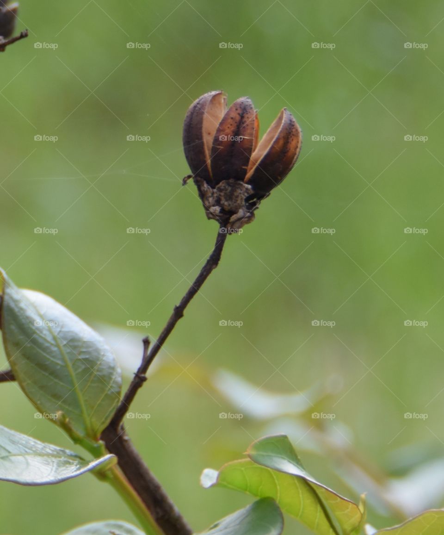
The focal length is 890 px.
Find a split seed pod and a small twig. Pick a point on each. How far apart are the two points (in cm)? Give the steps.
Split seed pod: pixel (236, 156), depth ~ 13.3 cm
Small twig: pixel (168, 329), depth ~ 13.1 cm
Gap across the image ~ 2.7 cm
Depth gap = 13.3 - 13.1 = 0.2 cm
Distance = sqrt(gap across the image**2 + depth gap**2) = sqrt(2.7**2 + 0.2**2) = 2.7 cm
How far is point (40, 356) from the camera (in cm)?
14.4
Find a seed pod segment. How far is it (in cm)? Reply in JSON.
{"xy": [202, 131], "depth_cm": 13.5}
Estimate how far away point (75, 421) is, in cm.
14.3
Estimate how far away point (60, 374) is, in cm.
14.5
